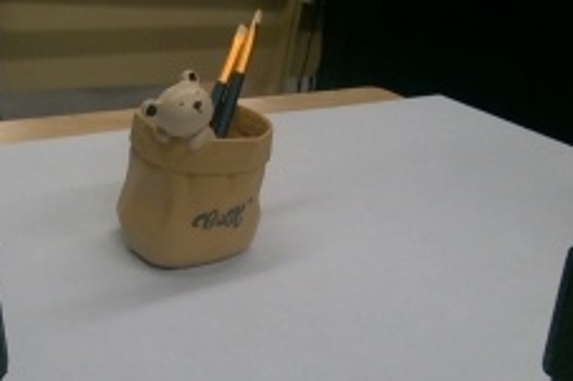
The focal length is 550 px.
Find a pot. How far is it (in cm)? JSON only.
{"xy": [193, 193], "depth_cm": 28.5}
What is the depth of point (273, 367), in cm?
25.7
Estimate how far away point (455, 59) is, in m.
1.304
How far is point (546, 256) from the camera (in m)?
0.381
